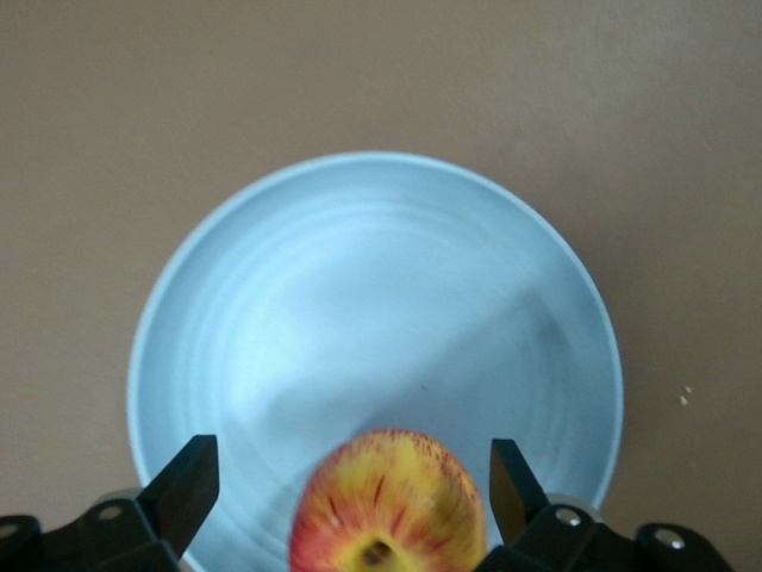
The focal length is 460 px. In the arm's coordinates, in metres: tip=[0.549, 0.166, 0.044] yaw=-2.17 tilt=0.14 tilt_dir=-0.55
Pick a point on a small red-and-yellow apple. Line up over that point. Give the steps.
Small red-and-yellow apple: at (389, 503)
Where the gripper would land: (355, 465)
Gap right in the picture: about 0.012 m
Gap up in the picture: about -0.009 m
Picture right, in the arm's axes = (cos(yaw), sin(yaw)) = (cos(-2.17), sin(-2.17)) = (-0.564, -0.826)
Picture up, in the arm's axes = (-sin(yaw), cos(yaw)) = (0.826, -0.564)
Move = gap right * picture right + gap up * picture up = 0.012 * (-0.564, -0.826) + (-0.009) * (0.826, -0.564) = (-0.014, -0.005) m
Target = tip + move = (0.549, 0.166) + (-0.014, -0.005) = (0.535, 0.161) m
Distance to move = sqrt((-0.014)^2 + (-0.005)^2) = 0.015 m
Already lined up (within 0.02 m)? 0.015 < 0.02, so yes
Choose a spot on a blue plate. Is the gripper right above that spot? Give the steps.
Blue plate: at (366, 291)
Where the gripper would land: (355, 465)
Gap right in the picture: about 0.003 m
Gap up in the picture: about 0.064 m
Picture right, in the arm's axes = (cos(yaw), sin(yaw)) = (cos(-2.17), sin(-2.17)) = (-0.564, -0.826)
Picture up, in the arm's axes = (-sin(yaw), cos(yaw)) = (0.826, -0.564)
Move = gap right * picture right + gap up * picture up = 0.003 * (-0.564, -0.826) + 0.064 * (0.826, -0.564) = (0.051, -0.039) m
Target = tip + move = (0.549, 0.166) + (0.051, -0.039) = (0.600, 0.127) m
Distance to move = sqrt(0.051^2 + (-0.039)^2) = 0.064 m
Lined up (within 0.02 m)? 0.064 >= 0.02, so no
